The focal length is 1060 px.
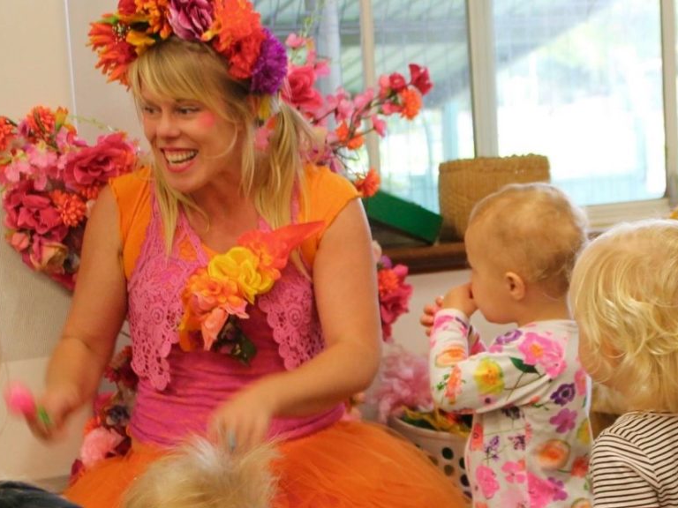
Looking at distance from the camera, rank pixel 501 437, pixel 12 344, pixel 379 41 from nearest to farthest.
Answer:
1. pixel 501 437
2. pixel 12 344
3. pixel 379 41

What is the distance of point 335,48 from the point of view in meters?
2.82

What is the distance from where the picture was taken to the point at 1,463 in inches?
75.6

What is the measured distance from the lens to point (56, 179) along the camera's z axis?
1934mm

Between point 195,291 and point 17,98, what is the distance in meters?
0.54

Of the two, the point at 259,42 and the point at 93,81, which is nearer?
the point at 259,42

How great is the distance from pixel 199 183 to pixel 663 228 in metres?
0.76

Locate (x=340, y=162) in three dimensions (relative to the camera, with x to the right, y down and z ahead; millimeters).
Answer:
(3, -183, 2133)

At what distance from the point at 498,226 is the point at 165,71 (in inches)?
23.1

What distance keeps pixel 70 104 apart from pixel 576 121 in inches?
64.5

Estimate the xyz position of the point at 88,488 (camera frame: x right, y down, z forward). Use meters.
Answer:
(-0.41, 0.38, 1.74)

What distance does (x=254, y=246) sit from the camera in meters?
1.74

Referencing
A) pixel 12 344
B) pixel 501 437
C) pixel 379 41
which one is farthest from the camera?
pixel 379 41

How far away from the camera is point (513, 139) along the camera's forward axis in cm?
303

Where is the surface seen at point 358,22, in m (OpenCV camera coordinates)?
(0.05, -0.62, 2.83)

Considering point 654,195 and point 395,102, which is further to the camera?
point 654,195

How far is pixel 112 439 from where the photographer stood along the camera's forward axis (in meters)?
1.89

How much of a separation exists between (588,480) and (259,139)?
0.78 meters

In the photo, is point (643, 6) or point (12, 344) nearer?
point (12, 344)

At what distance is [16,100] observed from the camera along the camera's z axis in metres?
1.93

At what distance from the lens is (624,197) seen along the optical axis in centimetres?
314

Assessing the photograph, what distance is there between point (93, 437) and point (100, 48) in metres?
0.70

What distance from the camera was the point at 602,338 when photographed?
1.36 metres
